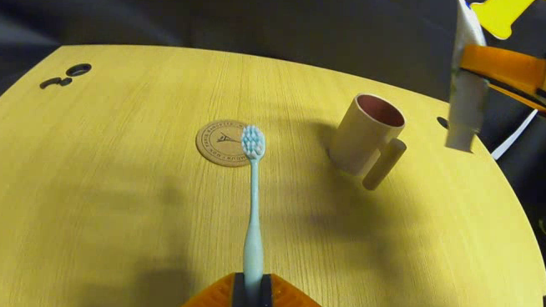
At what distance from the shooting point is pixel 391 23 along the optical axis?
1.578ft

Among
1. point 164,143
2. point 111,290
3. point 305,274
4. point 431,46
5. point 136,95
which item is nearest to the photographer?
point 111,290

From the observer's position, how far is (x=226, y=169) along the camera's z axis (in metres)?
0.323

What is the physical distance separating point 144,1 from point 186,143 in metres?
0.381

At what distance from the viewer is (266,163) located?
0.350m

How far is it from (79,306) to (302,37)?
0.633 meters

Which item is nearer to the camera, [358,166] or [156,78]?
[358,166]

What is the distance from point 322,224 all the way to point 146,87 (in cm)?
37.9

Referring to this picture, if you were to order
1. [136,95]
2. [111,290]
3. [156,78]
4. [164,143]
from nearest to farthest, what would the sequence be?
[111,290] < [164,143] < [136,95] < [156,78]

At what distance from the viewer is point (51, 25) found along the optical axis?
38.5 centimetres

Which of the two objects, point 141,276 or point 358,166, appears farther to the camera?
point 358,166

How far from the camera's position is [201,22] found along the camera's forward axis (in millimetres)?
494

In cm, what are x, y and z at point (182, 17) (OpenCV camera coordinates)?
(-18.6, -33.1, 47.6)

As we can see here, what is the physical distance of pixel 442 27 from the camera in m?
0.467

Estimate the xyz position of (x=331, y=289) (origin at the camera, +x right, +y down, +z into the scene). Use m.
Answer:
(0.060, 0.152, 0.231)

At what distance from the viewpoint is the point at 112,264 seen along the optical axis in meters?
0.194

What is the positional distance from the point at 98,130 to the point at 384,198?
0.416 meters

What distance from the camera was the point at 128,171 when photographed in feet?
0.922

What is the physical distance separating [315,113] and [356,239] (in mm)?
268

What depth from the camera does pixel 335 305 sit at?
8.50 inches

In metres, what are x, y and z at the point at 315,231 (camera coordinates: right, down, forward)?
(0.049, 0.098, 0.283)

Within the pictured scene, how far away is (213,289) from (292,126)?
0.342 meters

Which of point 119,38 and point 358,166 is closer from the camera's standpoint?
point 358,166
